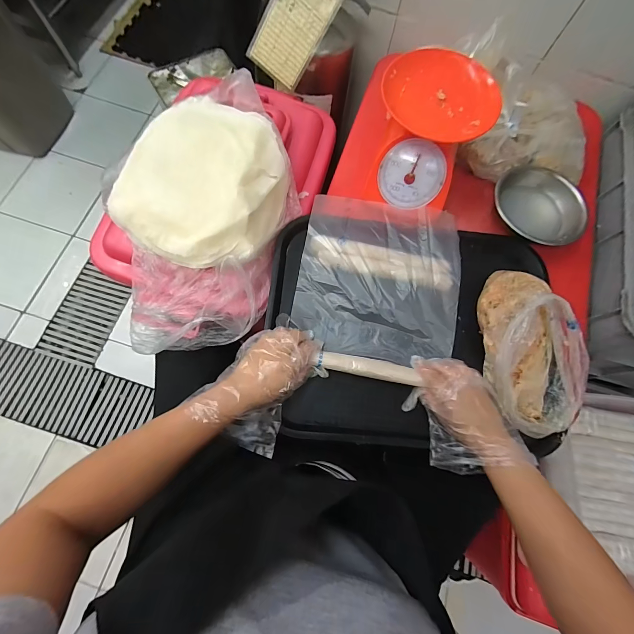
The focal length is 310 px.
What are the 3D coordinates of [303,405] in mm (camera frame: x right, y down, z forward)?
(-20, 134, 465)

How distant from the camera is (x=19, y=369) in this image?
0.965m

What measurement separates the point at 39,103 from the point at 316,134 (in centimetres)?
119.7

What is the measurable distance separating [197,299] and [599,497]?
2.572ft

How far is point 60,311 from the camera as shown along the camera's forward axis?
3.347 feet

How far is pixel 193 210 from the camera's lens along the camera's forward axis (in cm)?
43.1

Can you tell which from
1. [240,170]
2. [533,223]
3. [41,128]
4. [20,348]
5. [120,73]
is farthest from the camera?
[120,73]

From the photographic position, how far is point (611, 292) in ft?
1.661

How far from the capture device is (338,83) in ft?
2.175

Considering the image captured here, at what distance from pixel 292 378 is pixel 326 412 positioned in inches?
3.90

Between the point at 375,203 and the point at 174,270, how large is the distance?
34.6 cm

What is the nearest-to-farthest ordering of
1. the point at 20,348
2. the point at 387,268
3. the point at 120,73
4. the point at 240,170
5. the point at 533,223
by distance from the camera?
the point at 240,170 → the point at 387,268 → the point at 533,223 → the point at 20,348 → the point at 120,73

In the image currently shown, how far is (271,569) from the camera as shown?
19.5 centimetres

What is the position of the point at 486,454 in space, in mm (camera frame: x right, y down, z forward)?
(205, 166, 374)

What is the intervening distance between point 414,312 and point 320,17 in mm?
554

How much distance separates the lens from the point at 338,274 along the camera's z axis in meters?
0.480

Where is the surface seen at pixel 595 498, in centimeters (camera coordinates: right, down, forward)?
(50.7, 32.9, 56.2)

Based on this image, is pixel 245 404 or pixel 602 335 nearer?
pixel 245 404

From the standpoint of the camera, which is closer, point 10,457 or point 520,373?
point 520,373

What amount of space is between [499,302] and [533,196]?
23.0 centimetres

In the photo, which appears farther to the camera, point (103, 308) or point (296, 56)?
point (103, 308)

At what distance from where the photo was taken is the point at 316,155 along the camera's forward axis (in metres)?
0.580

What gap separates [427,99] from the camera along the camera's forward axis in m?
0.446
